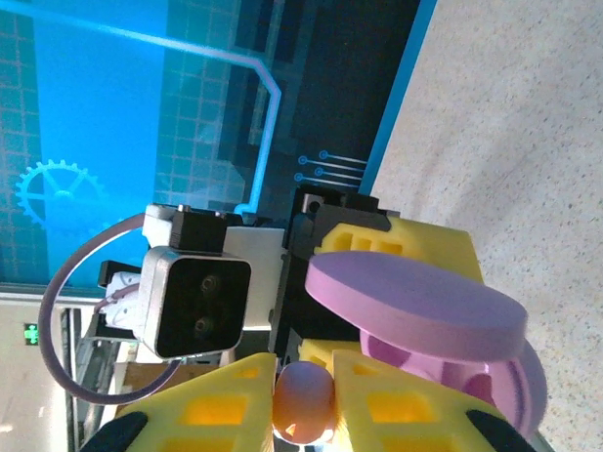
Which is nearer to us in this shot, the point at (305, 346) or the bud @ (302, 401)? Weighing the point at (305, 346) against the bud @ (302, 401) for camera distance, the nearer is the bud @ (302, 401).
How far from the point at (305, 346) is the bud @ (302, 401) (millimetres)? The distance separating the bud @ (302, 401) and the point at (305, 346) is roughly 79 mm.
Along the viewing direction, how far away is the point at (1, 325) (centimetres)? From the lens, the point at (1, 325) is about 355 cm away.
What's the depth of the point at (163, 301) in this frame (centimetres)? The camera is separated from the point at (163, 301) by 14 cm.
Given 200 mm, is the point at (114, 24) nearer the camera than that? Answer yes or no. No.
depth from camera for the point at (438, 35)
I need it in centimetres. Looking through the camera, the point at (438, 35) is about 59 cm away.
